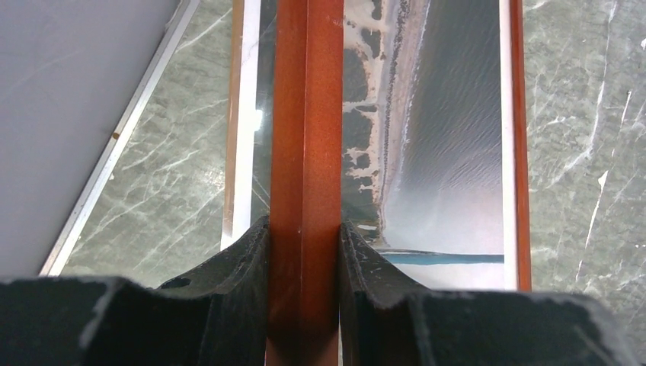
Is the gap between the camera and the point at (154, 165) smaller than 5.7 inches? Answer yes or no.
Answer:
no
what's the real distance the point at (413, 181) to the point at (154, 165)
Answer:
10.2 inches
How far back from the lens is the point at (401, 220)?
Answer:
13.5 inches
